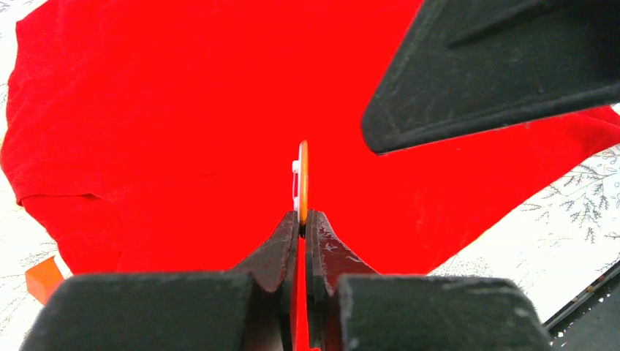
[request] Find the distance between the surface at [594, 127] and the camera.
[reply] about 13.5 in
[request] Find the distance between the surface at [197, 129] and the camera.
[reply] about 13.6 in
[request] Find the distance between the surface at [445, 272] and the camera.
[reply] about 12.4 in
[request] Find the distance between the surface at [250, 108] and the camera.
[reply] about 13.9 in
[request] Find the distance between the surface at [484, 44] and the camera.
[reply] about 2.9 in
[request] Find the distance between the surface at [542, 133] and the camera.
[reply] about 13.7 in
